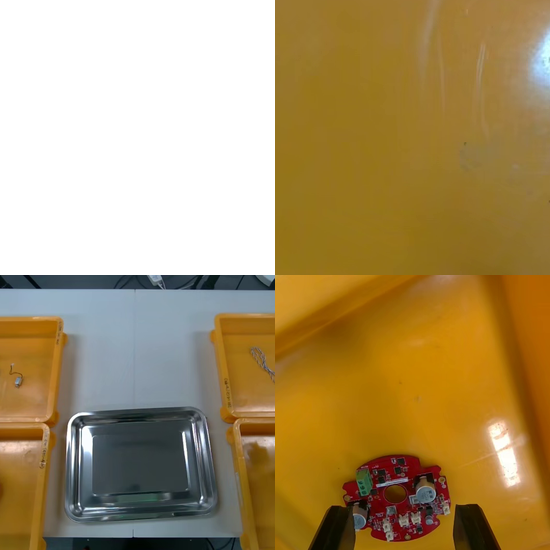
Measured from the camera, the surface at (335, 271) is 84 millimeters away.
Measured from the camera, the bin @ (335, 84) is 78 millimeters away.
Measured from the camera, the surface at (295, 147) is 79 millimeters away.
